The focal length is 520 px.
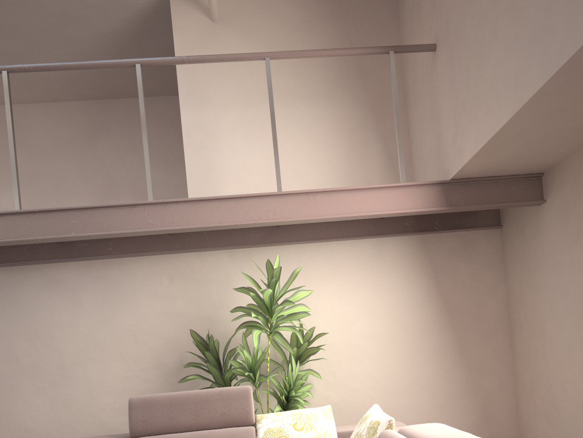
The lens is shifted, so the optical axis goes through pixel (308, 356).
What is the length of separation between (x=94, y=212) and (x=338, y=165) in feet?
6.69

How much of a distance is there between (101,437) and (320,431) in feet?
4.65

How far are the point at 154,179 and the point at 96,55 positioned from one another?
131 centimetres

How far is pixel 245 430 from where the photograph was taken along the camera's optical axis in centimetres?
324

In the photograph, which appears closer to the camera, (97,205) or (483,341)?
(97,205)

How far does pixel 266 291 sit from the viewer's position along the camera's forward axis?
3.44 m

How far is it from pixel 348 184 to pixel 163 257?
1667 mm

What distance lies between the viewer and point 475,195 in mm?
3649

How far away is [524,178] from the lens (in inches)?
145

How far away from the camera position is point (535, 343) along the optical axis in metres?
3.99

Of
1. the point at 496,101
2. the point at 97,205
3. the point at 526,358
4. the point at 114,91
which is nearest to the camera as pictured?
the point at 496,101

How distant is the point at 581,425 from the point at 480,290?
1413 millimetres

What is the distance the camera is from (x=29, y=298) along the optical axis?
4104mm

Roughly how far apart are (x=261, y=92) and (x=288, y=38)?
0.52 metres

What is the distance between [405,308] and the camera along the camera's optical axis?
4.33m

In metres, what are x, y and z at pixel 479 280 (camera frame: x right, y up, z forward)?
(1.44, 0.65, 4.37)

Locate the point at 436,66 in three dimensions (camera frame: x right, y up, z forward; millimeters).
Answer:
(905, 2061, 3665)

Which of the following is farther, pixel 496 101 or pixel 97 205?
pixel 97 205

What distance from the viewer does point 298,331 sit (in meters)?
3.80

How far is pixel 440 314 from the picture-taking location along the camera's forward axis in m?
4.35

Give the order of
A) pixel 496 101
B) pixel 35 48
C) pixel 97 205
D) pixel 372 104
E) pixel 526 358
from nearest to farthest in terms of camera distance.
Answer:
pixel 496 101 → pixel 97 205 → pixel 526 358 → pixel 372 104 → pixel 35 48

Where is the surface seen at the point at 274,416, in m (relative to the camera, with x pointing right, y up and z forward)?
(-0.22, -0.38, 3.28)

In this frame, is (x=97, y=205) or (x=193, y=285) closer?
(x=97, y=205)
